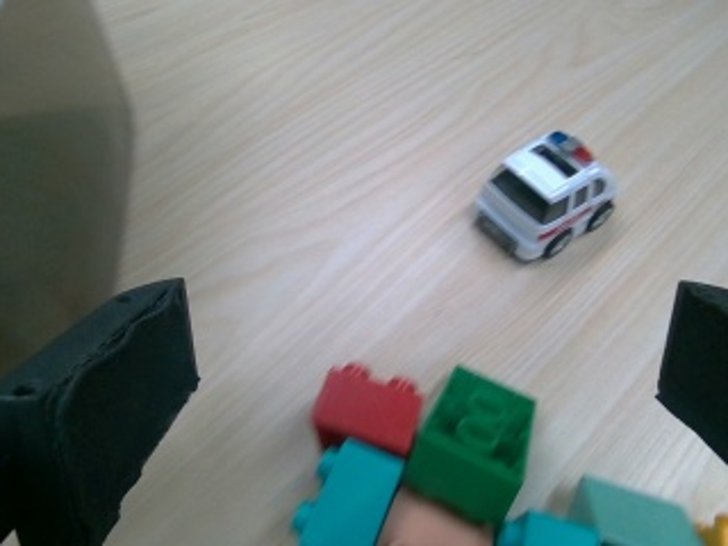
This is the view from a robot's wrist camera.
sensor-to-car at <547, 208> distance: 197 millimeters
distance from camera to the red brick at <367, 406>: 152 millimeters
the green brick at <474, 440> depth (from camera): 151 millimeters
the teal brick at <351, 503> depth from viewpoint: 137 millimeters
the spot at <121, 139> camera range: 246 millimeters
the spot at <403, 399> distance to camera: 153 millimeters
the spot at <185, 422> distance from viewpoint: 182 millimeters
